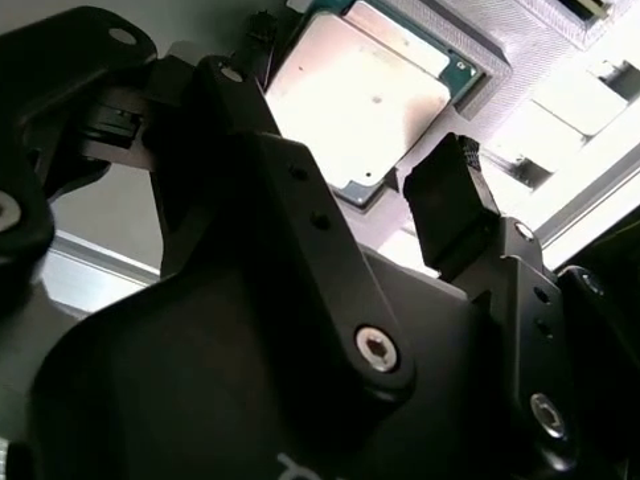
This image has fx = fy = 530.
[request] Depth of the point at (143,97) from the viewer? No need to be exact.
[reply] 10 centimeters
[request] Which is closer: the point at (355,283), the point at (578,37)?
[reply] The point at (355,283)
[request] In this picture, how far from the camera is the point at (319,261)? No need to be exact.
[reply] 8 centimeters
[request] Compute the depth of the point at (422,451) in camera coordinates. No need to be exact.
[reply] 7 centimeters
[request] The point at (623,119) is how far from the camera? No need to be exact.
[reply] 16 centimeters
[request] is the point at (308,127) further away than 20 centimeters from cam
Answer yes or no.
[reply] No
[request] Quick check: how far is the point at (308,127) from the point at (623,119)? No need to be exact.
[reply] 10 centimeters
